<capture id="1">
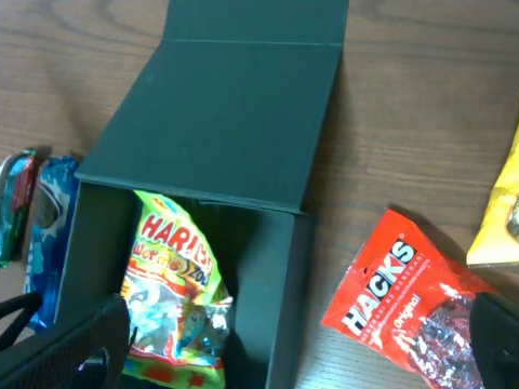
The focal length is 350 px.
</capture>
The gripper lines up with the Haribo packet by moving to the left.
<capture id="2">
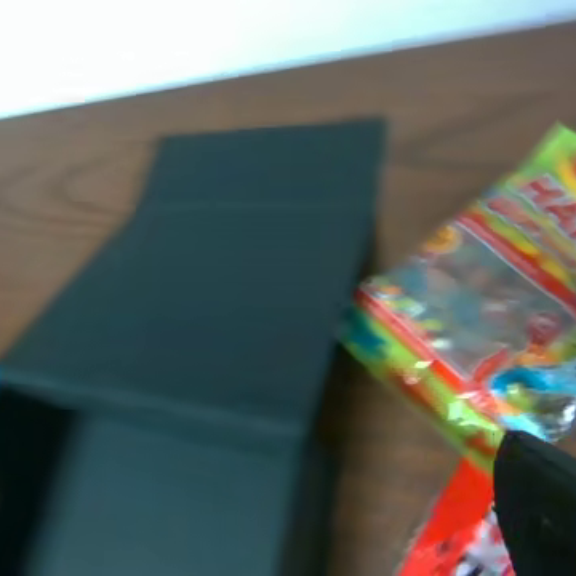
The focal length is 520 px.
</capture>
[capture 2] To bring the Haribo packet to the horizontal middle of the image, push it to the left.
